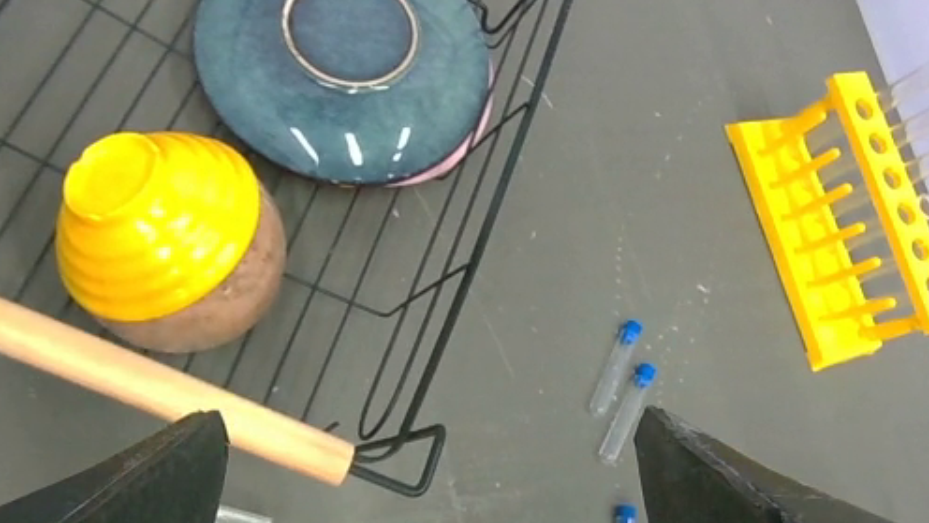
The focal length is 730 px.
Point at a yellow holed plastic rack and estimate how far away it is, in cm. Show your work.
Position in the image: (836, 313)
Endpoints: (805, 110), (887, 337)
Apparent size = √((887 - 805)² + (337 - 110)²) = 241 px
Real size ≈ 21.3 cm
Depth = focal length × real size / apparent size = 730 × 21.3 / 241 = 64.5 cm
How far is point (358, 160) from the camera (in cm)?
48.8
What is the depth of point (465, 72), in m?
0.523
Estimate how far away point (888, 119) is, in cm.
76.7
